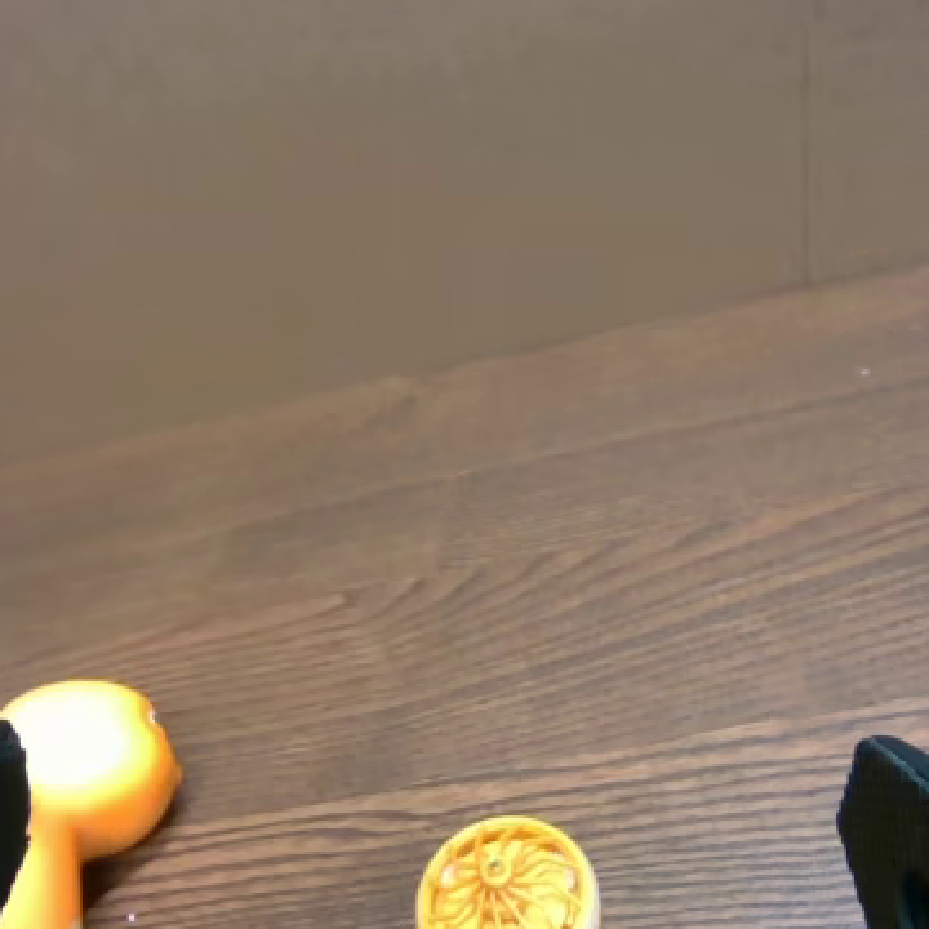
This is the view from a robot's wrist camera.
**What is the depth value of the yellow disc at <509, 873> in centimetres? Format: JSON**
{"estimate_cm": 23.7}

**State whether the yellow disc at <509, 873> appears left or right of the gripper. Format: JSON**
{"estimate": "right"}

